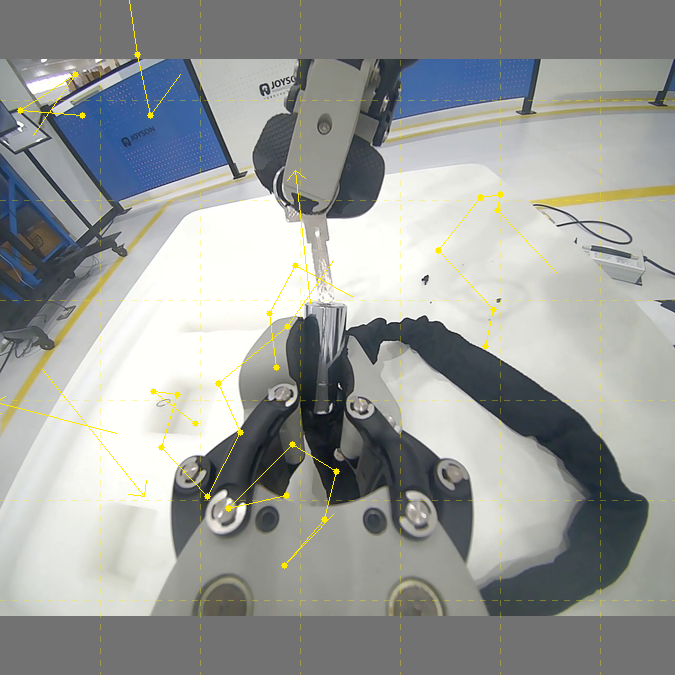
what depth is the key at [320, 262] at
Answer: 11.4 cm.
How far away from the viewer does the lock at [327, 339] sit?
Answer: 11.5 cm.
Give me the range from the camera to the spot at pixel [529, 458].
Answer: 15.6 cm.
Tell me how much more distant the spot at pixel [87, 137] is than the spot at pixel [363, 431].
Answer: 217.7 cm.
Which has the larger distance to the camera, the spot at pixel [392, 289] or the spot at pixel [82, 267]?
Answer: The spot at pixel [82, 267].
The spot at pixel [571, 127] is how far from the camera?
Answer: 184.5 cm.
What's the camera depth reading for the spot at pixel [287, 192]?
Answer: 10.3 cm.
